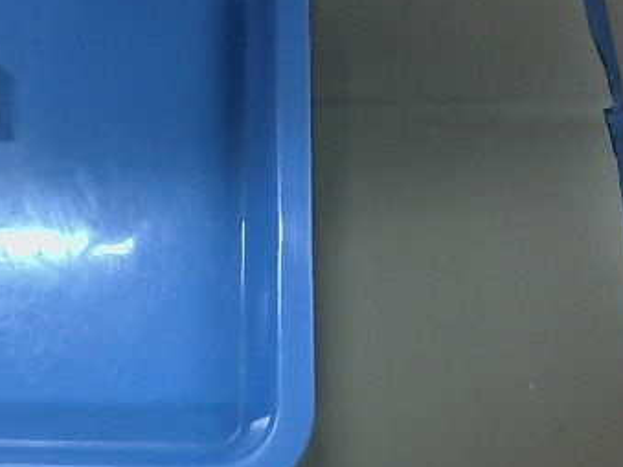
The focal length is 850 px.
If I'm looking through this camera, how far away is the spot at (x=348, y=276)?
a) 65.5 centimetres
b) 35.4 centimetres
b
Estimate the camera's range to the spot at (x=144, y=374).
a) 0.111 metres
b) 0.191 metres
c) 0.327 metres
c
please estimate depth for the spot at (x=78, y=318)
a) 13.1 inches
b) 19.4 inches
a
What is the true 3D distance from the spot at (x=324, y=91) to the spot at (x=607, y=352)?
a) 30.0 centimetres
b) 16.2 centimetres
b
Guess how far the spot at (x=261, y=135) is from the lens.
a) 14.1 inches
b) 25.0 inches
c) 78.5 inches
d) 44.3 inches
a
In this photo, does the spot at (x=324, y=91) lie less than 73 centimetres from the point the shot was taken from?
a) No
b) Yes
b
